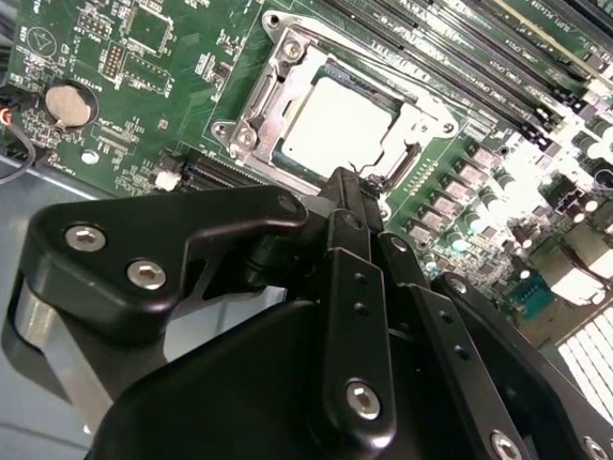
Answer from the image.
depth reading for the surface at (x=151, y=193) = 8.1 inches.
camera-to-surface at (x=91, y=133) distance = 8.2 inches.
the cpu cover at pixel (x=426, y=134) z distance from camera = 7.7 inches.
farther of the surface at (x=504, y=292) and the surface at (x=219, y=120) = The surface at (x=504, y=292).
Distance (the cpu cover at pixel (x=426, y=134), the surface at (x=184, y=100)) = 4.5 inches.
